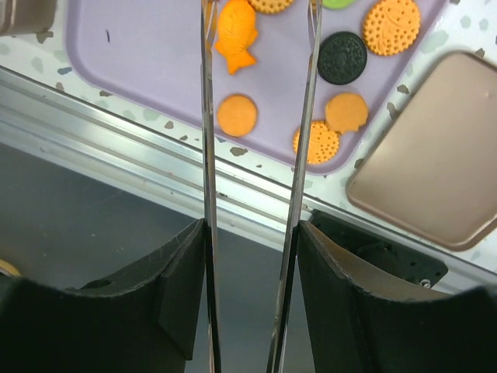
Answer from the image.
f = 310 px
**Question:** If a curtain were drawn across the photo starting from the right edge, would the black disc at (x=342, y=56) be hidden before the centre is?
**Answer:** yes

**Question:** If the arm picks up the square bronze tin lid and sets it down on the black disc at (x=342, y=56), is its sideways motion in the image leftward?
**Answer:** yes

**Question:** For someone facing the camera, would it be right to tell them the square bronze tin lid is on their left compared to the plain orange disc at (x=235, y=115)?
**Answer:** yes

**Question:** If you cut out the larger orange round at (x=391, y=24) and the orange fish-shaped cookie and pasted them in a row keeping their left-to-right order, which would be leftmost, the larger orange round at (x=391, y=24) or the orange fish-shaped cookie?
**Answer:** the orange fish-shaped cookie

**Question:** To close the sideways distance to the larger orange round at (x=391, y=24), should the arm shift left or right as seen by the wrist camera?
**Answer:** right

